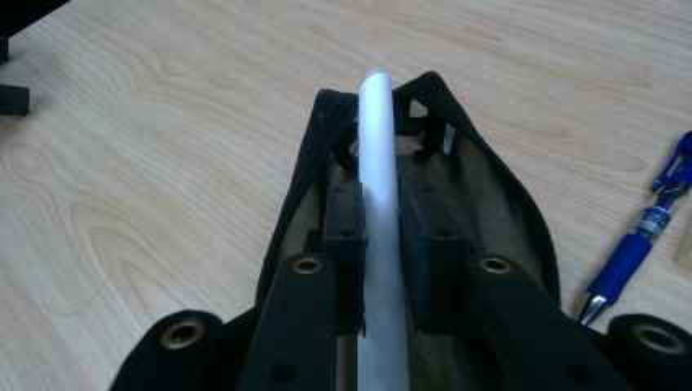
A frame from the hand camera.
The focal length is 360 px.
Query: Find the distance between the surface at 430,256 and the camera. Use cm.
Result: Approx. 7.4 cm.
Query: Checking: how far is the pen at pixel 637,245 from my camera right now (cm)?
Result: Approx. 16.6 cm.
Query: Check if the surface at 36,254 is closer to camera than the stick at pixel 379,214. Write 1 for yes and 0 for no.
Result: 0
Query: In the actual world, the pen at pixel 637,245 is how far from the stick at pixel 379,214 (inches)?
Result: Approx. 5.8 in.
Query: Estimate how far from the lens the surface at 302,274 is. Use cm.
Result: Approx. 6.9 cm.
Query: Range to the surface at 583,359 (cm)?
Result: Approx. 4.9 cm.
